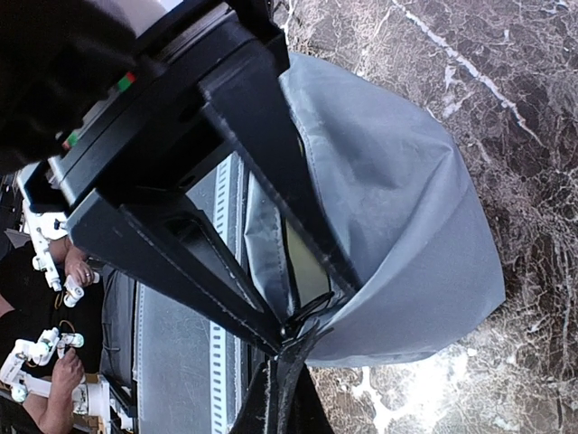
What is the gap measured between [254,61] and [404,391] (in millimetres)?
197

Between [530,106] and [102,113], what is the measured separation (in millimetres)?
213

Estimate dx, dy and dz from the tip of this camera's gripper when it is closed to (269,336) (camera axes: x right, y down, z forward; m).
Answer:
(-0.004, -0.014, 0.000)

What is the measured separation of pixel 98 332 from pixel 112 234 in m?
1.01

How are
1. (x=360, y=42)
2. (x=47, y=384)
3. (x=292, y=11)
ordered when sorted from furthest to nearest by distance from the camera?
1. (x=47, y=384)
2. (x=292, y=11)
3. (x=360, y=42)

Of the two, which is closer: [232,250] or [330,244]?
[330,244]

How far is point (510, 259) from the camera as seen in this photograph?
13.6 centimetres

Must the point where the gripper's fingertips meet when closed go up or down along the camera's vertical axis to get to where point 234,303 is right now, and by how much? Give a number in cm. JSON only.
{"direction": "up", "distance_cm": 2.5}

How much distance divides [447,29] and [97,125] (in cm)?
24.7

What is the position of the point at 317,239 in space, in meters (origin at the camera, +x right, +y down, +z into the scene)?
(0.010, 0.006, 0.087)

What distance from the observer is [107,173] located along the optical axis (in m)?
0.08

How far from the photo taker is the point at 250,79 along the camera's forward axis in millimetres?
72

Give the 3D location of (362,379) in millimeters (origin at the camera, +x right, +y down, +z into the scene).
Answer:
(58, 113, 192)

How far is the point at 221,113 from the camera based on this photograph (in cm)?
7.3

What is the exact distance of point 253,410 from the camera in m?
0.07

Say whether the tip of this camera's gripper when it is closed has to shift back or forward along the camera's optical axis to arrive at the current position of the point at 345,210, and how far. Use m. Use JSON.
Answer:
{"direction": "forward", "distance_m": 0.020}

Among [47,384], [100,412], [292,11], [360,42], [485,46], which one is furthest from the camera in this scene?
[100,412]

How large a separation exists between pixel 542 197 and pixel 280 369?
159 millimetres

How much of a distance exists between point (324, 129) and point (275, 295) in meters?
0.07

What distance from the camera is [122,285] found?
878 mm

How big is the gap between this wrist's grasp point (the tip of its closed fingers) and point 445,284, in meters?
0.07

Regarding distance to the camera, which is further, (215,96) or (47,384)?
(47,384)

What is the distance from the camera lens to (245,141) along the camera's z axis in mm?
76

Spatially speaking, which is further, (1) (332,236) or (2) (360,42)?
(2) (360,42)

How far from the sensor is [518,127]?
141 millimetres

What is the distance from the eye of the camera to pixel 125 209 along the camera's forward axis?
0.258 ft

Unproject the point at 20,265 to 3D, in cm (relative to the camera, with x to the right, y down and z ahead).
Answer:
(-83.8, 15.4, 74.6)
